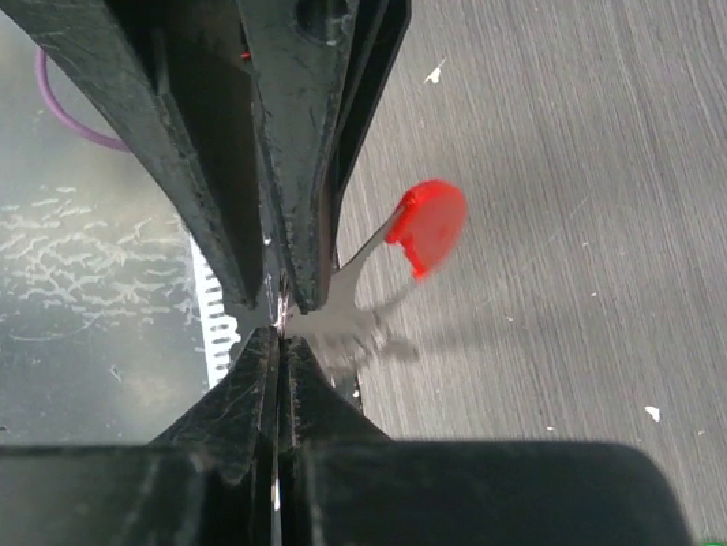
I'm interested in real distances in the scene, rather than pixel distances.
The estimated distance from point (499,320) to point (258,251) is 313 mm.
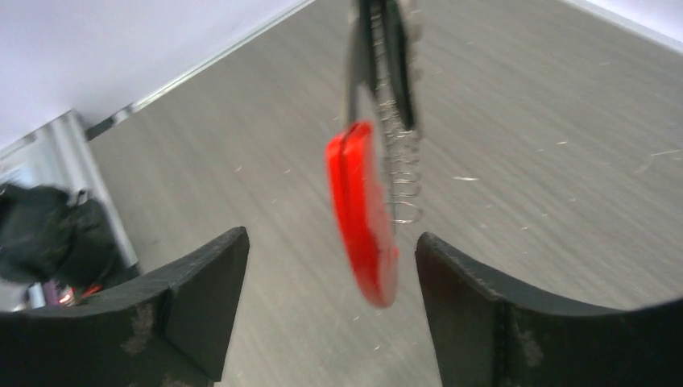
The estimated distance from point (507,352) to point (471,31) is 554 mm.
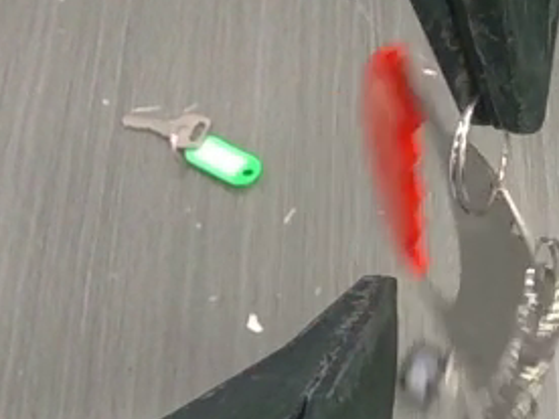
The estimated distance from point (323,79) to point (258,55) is 44 mm.
